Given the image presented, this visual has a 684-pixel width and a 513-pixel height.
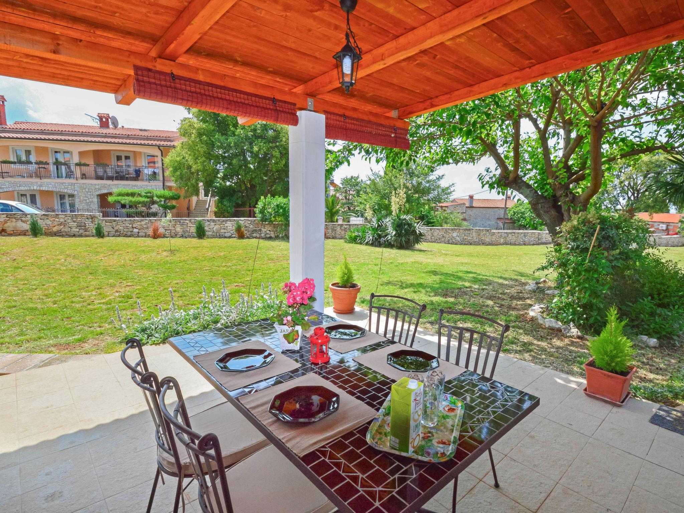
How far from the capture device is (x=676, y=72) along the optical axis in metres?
3.80

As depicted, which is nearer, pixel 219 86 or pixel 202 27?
pixel 202 27

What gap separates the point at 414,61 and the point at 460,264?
285 inches

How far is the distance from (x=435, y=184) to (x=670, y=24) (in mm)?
15817

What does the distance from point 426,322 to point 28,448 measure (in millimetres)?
4011

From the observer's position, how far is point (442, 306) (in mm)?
5508

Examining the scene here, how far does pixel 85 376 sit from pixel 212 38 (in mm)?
2931

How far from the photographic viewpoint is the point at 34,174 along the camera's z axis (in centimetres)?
1332

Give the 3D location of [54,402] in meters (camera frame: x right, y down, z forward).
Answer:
(-2.16, 1.10, 2.57)

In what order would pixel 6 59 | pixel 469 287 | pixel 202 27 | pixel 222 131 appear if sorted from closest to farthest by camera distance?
1. pixel 202 27
2. pixel 6 59
3. pixel 469 287
4. pixel 222 131

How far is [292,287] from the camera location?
74.2 inches

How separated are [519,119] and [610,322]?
3.56 metres

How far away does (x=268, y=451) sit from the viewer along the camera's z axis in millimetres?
1502

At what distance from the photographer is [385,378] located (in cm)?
165

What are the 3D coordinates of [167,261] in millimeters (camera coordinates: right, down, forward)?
(-4061, 105, 7957)

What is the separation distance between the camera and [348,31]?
2100 millimetres

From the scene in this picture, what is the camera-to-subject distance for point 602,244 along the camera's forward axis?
4094 millimetres

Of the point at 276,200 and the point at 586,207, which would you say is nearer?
the point at 586,207

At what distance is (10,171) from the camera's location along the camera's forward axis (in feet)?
43.0

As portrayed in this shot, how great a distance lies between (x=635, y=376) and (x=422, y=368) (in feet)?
9.12

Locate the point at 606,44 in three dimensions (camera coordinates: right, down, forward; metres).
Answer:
(1.80, -1.45, 2.33)

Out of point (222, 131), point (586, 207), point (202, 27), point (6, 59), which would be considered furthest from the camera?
point (222, 131)

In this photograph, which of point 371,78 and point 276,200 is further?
point 276,200
